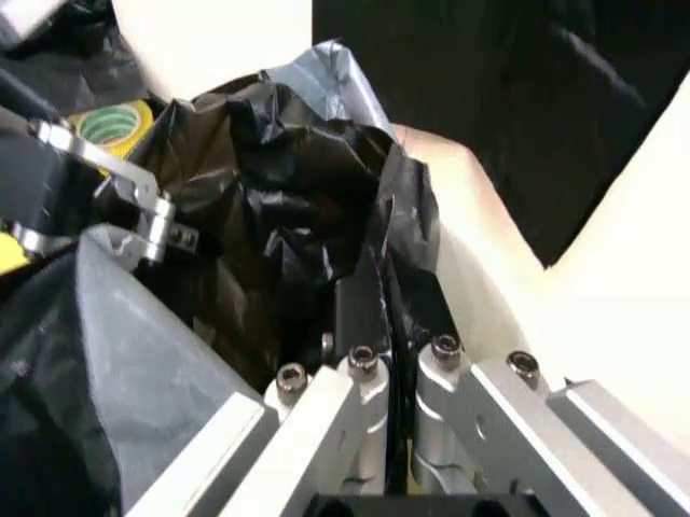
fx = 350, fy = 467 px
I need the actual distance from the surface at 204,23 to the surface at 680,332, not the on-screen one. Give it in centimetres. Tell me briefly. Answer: Roughly 62.6 centimeters.
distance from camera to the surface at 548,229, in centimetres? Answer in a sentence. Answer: I'd estimate 28.7 centimeters.
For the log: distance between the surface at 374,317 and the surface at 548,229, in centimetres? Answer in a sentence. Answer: It comes to 24.5 centimeters.
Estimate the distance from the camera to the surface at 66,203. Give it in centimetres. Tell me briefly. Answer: Around 16.4 centimeters.
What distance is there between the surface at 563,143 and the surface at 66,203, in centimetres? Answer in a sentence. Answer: The distance is about 32.0 centimeters.
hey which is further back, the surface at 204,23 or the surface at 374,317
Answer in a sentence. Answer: That's the surface at 204,23.
